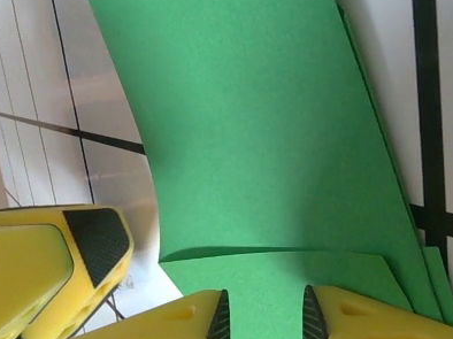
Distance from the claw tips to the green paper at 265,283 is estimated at 19 mm.
